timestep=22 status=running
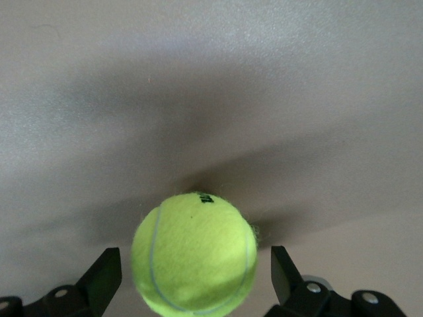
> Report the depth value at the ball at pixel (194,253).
116 millimetres
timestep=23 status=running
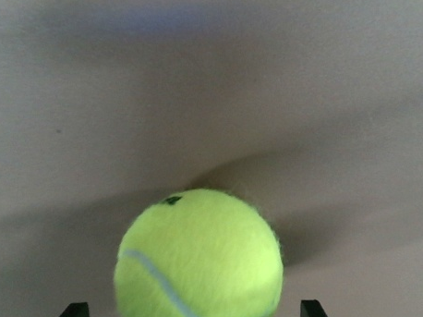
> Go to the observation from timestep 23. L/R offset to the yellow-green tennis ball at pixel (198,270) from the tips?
Right 4 millimetres
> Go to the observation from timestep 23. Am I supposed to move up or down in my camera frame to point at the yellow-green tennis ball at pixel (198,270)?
Up
